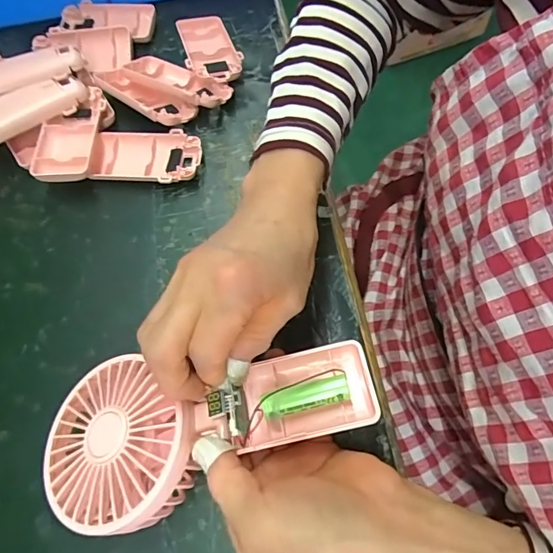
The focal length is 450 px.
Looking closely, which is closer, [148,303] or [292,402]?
[292,402]

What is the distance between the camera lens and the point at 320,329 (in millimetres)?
324

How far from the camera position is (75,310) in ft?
1.105

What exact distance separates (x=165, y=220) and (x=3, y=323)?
0.138m

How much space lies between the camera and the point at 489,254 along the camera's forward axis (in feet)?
0.674

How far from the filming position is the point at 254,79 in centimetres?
40.4

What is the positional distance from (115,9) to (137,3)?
0.077ft

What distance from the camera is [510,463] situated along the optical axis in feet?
0.728

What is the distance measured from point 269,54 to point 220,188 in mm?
157

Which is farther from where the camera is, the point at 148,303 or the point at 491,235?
the point at 148,303

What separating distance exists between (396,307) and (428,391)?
7.3cm

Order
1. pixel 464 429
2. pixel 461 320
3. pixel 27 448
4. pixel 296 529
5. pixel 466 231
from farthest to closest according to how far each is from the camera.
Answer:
pixel 464 429
pixel 27 448
pixel 461 320
pixel 466 231
pixel 296 529

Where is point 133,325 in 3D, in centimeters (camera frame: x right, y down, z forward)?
(-10.2, 3.3, 32.8)

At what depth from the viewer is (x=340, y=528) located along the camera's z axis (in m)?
0.197

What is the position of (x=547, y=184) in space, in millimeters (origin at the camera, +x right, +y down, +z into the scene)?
(110, -38, 177)

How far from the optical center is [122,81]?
398 mm

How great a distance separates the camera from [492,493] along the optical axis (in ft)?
1.156

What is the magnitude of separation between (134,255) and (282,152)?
0.155 metres

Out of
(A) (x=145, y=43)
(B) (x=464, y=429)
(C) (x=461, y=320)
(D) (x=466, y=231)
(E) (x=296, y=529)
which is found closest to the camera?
(E) (x=296, y=529)

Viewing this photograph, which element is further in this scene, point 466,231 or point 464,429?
point 464,429

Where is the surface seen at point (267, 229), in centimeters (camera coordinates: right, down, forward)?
(-0.5, -2.6, 23.8)

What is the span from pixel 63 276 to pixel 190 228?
0.102m

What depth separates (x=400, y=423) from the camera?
14.03 inches
